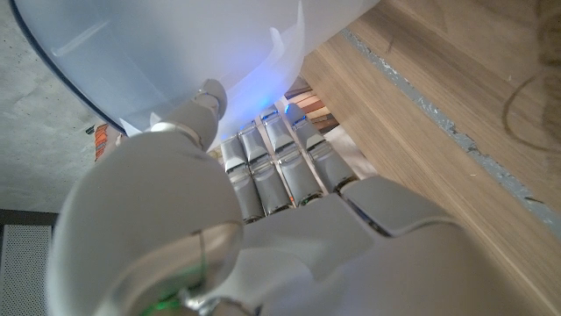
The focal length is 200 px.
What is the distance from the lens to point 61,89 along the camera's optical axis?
76.1 centimetres

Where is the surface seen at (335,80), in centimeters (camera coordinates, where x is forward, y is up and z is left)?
(42.0, 16.2, -12.6)

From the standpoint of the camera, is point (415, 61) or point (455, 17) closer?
point (455, 17)

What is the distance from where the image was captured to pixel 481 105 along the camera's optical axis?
17.5 cm

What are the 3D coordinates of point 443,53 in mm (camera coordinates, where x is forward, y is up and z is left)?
(181, 93, -154)

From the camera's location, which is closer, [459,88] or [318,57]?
[459,88]

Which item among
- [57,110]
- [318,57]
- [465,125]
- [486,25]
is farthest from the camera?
[57,110]

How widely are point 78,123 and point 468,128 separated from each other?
1281mm

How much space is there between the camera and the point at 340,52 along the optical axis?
0.343m

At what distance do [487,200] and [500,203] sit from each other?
0.013 meters

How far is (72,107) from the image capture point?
823 mm

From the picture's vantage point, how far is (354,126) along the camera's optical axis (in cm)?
45.7

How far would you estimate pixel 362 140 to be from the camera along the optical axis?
1.499 ft

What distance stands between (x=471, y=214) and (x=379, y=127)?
169mm

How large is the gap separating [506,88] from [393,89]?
12.6cm

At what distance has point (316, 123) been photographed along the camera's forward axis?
56.0cm

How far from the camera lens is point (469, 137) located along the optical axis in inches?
7.97
